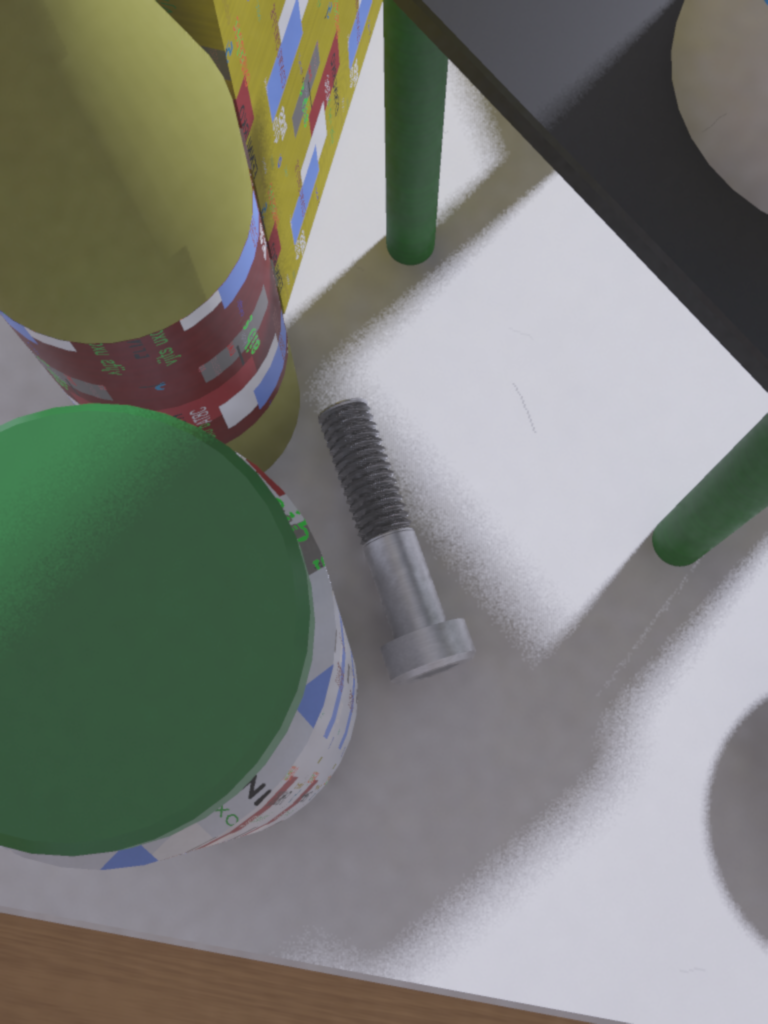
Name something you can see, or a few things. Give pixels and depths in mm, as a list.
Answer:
- jar (157, 642): 170 mm

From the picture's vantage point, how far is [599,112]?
214mm

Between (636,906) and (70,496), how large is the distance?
0.202 metres

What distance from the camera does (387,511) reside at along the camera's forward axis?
12.06 inches

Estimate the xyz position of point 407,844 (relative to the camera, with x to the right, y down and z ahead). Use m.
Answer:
(0.006, 0.091, 0.301)

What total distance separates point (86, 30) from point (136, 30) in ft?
0.039

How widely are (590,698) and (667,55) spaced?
171 millimetres

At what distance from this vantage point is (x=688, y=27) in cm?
20.4

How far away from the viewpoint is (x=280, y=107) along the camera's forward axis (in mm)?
272

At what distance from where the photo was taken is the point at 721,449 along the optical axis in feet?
1.078

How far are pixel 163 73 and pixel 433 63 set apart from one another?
0.093m

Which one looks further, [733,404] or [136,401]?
[733,404]

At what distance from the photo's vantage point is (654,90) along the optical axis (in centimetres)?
21.5

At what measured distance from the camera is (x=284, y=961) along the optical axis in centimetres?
29.5

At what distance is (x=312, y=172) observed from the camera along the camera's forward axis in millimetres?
327

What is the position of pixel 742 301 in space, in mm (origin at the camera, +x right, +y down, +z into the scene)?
(67, -39, 203)

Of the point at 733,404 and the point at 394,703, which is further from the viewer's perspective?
the point at 733,404

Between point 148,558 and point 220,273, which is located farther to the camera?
point 220,273
